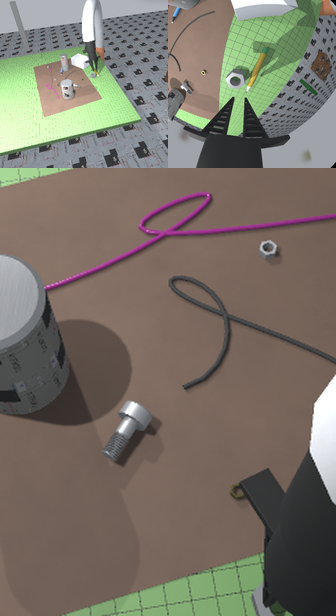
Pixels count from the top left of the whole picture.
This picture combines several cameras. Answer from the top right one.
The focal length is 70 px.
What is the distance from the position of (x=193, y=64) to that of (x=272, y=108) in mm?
1828

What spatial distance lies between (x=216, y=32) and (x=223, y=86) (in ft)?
0.44

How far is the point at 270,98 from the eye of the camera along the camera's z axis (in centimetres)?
22.5

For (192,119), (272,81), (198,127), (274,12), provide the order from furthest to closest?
(198,127) > (192,119) > (272,81) > (274,12)

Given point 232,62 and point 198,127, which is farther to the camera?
point 198,127

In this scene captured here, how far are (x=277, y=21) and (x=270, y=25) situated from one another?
18 millimetres

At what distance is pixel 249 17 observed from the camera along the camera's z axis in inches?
3.99

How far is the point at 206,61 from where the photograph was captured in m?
0.14

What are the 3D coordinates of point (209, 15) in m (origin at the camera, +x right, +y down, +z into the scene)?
(-0.085, -0.144, 0.086)

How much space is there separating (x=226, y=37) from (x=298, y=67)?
4.731ft

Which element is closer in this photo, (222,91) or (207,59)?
(207,59)

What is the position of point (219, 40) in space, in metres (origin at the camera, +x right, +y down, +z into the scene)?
(-0.066, -0.090, 0.123)

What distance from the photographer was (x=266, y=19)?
108 mm

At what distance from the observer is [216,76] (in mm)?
166

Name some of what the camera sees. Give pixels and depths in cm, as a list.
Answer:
- bolt [185, 88]: 15.6 cm
- can [170, 104]: 12.1 cm
- nut [234, 83]: 17.2 cm
- marker [257, 67]: 15.4 cm

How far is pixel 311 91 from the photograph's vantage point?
1.15 m

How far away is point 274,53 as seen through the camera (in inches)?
6.00

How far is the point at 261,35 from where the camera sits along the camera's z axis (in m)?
0.13
